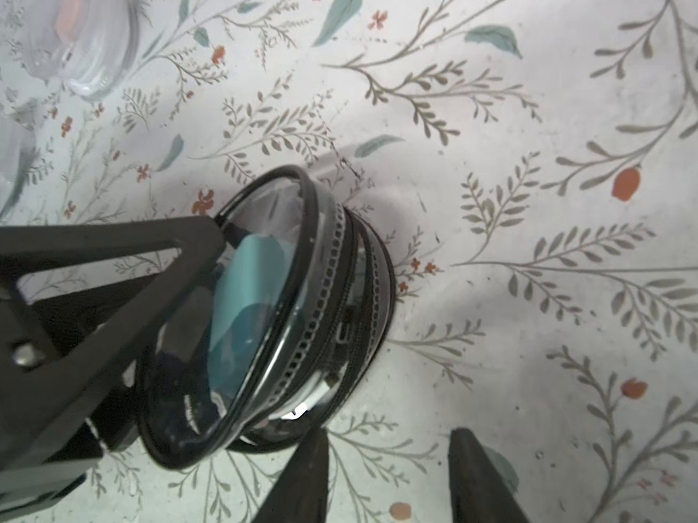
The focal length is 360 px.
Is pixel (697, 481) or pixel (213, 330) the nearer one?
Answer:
pixel (697, 481)
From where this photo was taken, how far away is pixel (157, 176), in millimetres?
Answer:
244
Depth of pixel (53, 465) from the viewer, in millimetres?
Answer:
119
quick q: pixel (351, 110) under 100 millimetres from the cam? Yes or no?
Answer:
no
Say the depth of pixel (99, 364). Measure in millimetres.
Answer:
110
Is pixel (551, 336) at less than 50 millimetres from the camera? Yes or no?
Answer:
no
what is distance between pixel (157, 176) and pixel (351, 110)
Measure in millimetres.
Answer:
144
